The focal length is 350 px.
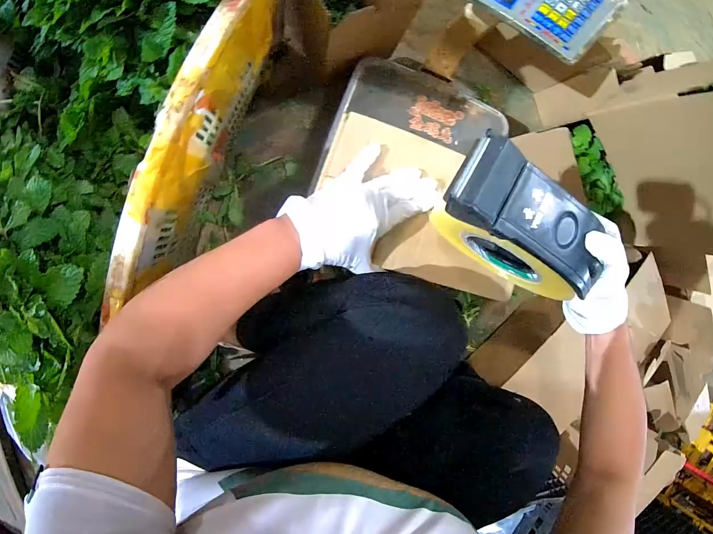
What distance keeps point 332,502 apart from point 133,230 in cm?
25.4

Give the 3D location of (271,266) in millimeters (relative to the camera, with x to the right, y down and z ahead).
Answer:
(-71, 0, 283)

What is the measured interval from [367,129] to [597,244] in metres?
0.25

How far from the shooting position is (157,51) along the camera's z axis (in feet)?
0.82

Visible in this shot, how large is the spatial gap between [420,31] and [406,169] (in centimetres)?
43.3

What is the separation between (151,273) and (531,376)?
0.65 meters

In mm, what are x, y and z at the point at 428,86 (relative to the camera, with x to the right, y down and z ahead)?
(116, -304, 517)

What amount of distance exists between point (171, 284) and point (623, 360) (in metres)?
0.39

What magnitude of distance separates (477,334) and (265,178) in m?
0.53

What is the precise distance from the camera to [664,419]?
23.27 inches

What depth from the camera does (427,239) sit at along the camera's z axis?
37.5cm

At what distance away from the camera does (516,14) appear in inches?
12.31

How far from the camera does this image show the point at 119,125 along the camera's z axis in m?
0.33

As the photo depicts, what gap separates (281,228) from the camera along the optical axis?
0.978ft

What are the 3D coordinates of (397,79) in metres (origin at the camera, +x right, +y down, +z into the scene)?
(0.064, -0.311, 0.512)

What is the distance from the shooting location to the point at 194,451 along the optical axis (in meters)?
0.32

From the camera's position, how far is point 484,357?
66.8cm

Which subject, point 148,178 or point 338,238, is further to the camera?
point 338,238

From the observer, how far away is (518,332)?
643 millimetres
